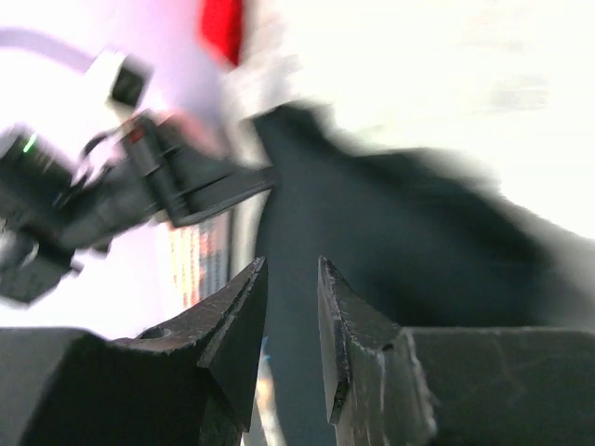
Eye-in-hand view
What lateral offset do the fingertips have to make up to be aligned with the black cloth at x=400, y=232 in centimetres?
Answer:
right by 5
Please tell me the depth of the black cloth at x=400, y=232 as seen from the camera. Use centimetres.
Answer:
16
